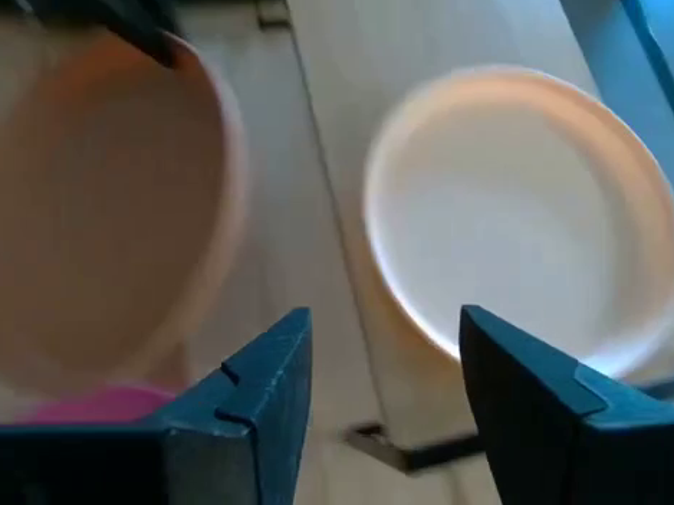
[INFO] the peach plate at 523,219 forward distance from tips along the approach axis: 16.6 cm
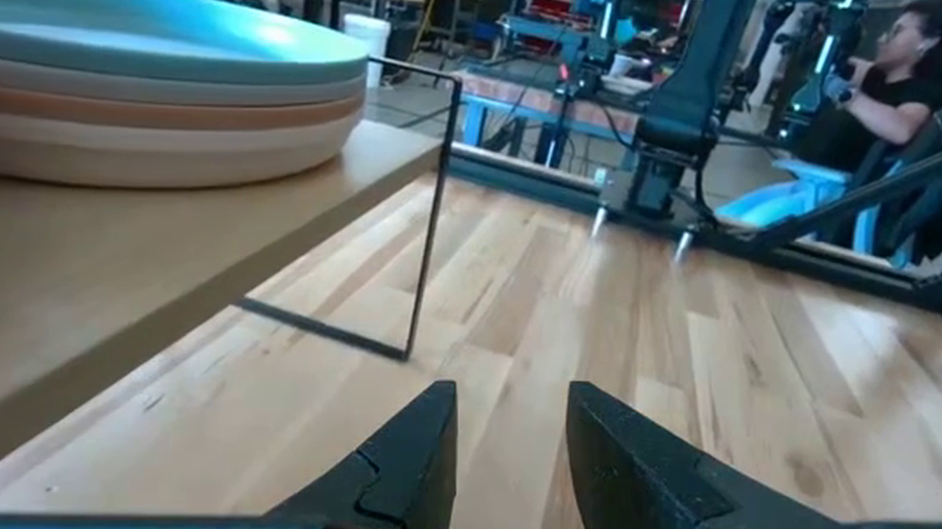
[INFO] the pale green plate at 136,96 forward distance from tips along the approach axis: 6.2 cm
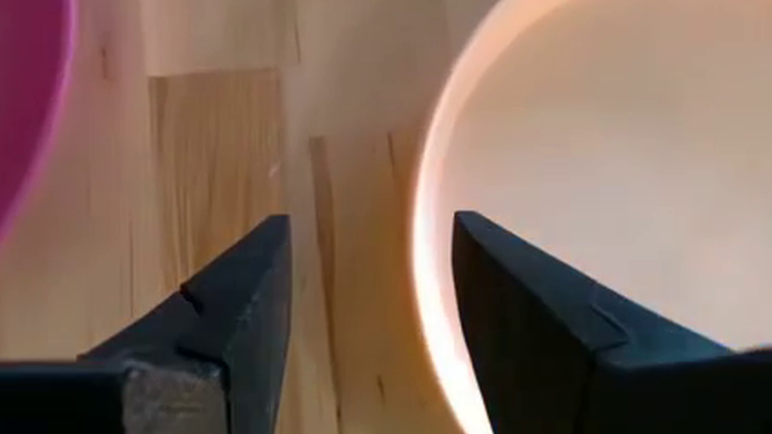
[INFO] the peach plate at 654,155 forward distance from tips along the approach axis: 7.6 cm
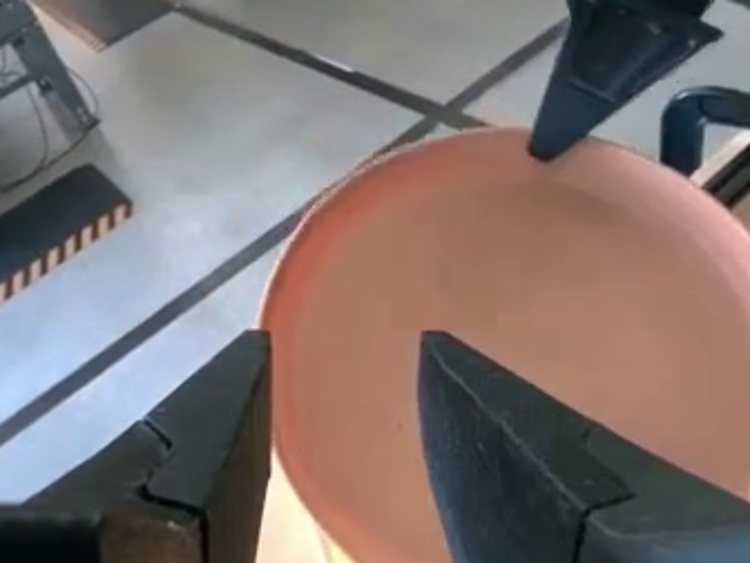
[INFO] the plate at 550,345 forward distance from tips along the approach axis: 14.5 cm
